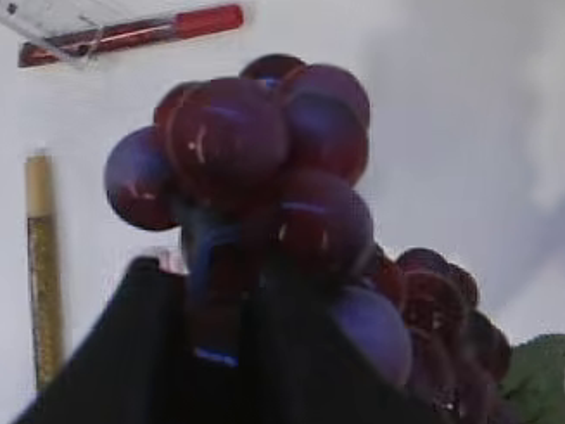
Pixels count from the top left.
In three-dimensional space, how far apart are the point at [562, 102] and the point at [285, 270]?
29.7 centimeters
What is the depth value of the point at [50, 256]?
45.4 centimeters
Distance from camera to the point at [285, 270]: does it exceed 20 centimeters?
no
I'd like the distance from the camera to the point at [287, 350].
9.3 centimeters
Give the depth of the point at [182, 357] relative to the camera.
10.5 centimeters
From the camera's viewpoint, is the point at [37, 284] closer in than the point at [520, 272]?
no
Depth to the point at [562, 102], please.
37.9 centimeters
